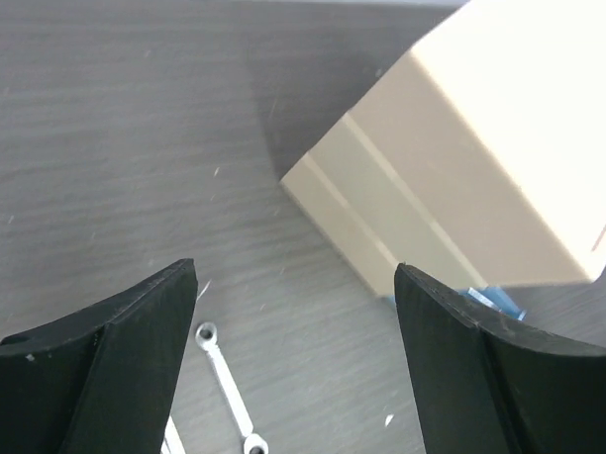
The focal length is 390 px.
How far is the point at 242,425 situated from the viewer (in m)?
0.358

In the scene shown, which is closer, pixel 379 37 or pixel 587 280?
pixel 587 280

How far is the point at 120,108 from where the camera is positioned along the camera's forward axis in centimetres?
38.1

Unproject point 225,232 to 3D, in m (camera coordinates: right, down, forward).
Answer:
(-0.079, 0.006, 0.393)

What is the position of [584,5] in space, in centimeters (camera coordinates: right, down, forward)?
(20.6, -16.2, 28.2)

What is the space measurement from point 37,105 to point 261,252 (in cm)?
25.2

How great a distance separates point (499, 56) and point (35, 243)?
1.260 ft

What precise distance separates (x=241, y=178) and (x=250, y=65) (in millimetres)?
137

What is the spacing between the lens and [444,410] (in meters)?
0.099

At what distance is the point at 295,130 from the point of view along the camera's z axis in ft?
1.463

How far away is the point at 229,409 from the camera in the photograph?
0.360 meters

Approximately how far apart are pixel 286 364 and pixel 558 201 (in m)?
0.278

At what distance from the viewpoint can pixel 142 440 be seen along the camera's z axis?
9.8cm

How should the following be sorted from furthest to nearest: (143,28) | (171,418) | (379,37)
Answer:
(379,37) > (143,28) > (171,418)

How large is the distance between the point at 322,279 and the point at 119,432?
1.117ft

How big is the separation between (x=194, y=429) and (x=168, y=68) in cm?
35.8

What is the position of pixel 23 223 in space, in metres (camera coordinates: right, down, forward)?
(-0.243, -0.003, 0.332)

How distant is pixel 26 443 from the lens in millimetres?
61

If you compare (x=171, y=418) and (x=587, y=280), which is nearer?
(x=587, y=280)

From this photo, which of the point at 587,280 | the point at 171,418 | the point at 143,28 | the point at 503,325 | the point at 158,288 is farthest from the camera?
the point at 143,28

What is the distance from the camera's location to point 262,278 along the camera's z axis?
397 millimetres

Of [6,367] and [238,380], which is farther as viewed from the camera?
[238,380]

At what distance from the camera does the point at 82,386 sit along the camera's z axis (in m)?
0.071
